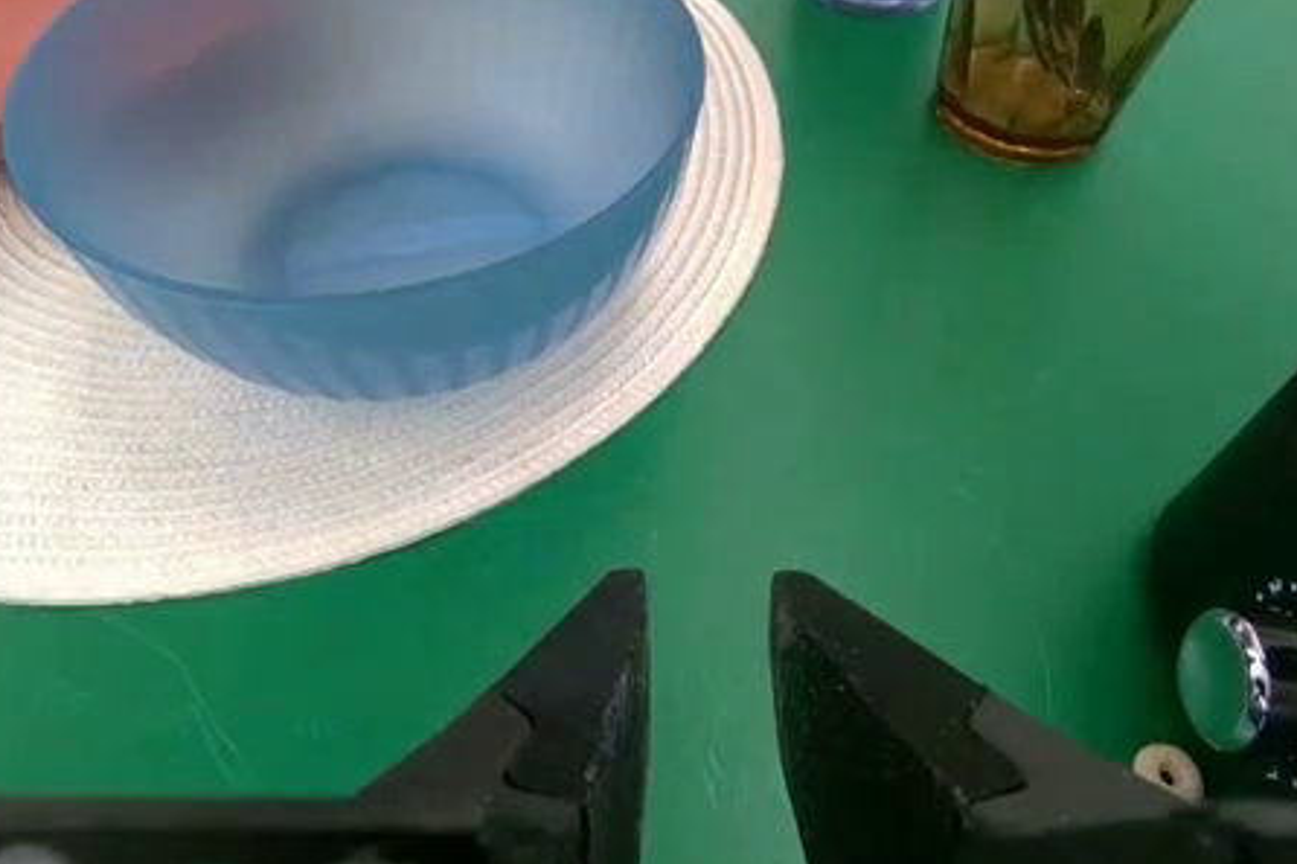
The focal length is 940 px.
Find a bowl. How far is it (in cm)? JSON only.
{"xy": [350, 117], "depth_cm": 31.2}
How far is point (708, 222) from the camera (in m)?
0.300
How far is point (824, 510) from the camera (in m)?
0.243
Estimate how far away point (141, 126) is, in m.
0.268
